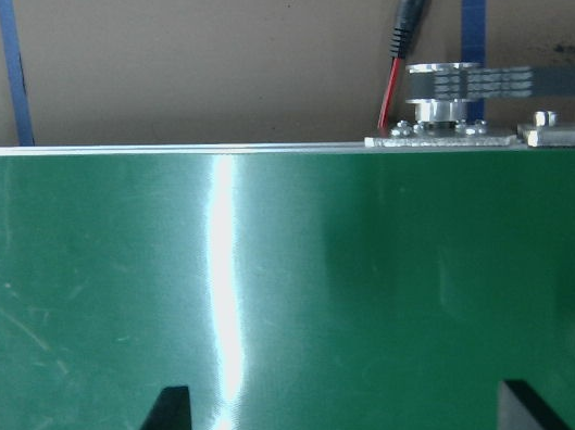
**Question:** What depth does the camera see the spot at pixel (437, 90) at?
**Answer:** It's 7.1 in away.

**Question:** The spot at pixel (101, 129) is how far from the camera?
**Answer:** Roughly 10.9 in.

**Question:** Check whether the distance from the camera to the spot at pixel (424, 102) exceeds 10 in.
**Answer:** No

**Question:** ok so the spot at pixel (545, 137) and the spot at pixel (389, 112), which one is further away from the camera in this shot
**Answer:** The spot at pixel (389, 112) lies farther out.

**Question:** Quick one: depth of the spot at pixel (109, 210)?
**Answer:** It's about 8.1 in away.

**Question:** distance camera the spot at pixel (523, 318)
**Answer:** That's 6.7 in.

